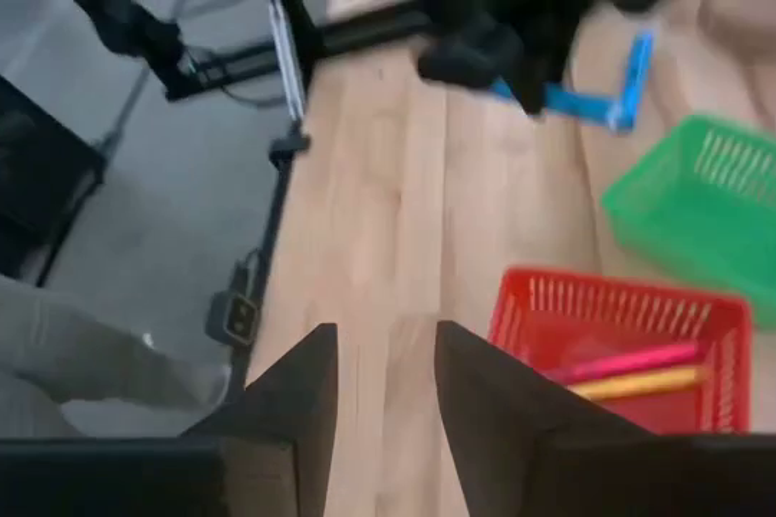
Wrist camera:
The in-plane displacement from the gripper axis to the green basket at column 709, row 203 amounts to 29.2 centimeters to the right and 3.4 centimeters down.
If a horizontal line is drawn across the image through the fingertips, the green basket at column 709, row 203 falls above it.
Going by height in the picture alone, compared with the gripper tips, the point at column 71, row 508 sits lower.
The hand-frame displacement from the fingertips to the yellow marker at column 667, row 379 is 21.3 centimeters to the right, 13.4 centimeters down and 17.5 centimeters forward.
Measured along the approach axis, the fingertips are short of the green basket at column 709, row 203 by 28.0 centimeters.
